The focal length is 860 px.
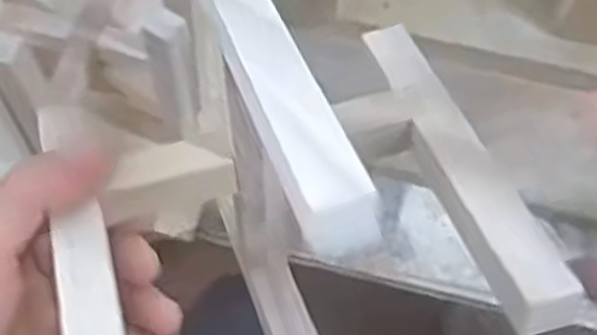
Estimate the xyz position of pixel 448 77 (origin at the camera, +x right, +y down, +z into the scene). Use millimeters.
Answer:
(108, -65, 638)

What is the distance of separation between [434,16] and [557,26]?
0.09m

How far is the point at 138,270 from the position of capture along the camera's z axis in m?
0.32

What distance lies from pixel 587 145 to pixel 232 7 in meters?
0.41

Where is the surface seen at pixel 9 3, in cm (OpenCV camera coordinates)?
(-19.3, -11.0, 56.0)

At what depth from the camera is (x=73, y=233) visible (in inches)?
11.78

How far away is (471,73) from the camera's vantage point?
63.3 centimetres

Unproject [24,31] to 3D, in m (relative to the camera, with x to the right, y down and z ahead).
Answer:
(-0.182, -0.090, 0.557)

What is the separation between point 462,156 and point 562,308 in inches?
2.76

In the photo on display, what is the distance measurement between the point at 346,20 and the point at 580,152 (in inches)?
7.34

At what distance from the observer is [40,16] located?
1.853ft

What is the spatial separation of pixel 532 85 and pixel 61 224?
16.26 inches

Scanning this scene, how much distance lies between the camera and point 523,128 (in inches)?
24.64

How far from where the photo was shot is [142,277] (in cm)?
31.6

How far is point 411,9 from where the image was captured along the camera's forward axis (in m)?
0.64

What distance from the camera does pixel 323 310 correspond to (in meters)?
1.18

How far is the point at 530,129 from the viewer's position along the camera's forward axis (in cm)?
62.4
